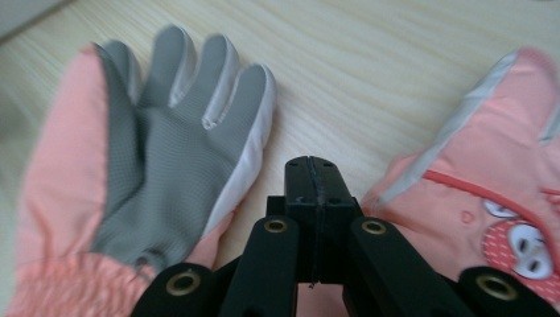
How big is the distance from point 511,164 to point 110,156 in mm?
158

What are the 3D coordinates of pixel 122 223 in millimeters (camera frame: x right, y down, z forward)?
(-66, 27, 121)

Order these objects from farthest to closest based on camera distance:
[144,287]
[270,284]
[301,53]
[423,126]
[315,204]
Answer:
1. [301,53]
2. [423,126]
3. [144,287]
4. [315,204]
5. [270,284]

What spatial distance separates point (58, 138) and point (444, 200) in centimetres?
15.9

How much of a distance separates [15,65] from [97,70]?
0.535 ft

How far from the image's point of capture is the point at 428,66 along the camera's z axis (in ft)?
0.609

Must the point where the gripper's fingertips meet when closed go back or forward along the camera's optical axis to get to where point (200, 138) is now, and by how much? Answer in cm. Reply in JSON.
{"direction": "forward", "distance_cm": 3.4}

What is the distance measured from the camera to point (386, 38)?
199 millimetres

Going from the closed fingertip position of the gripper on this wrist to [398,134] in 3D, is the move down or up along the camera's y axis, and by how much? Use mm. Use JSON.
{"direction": "up", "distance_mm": 23}

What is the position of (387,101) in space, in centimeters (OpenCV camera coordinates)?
(6.8, -3.6, 17.9)

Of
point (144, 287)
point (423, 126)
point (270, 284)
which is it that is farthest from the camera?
point (423, 126)

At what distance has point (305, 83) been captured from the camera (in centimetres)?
19.1

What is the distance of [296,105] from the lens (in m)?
0.185

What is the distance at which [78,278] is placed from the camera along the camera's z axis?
11.1 cm

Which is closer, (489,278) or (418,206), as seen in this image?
(489,278)

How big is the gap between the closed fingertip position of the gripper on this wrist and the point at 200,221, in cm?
5.1

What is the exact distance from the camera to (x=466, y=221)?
92 millimetres

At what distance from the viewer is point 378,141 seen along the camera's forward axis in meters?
0.168

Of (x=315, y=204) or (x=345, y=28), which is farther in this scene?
(x=345, y=28)

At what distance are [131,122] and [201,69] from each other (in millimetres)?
53

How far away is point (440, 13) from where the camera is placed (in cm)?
20.3

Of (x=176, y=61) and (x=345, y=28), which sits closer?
(x=176, y=61)

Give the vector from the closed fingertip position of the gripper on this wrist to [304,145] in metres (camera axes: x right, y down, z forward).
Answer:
(0.006, -0.016, 0.060)

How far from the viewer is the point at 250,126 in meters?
0.153

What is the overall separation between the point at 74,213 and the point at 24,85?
17.0cm

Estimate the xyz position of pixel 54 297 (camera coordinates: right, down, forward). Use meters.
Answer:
(-0.085, 0.052, 0.108)

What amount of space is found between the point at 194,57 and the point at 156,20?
0.289 feet
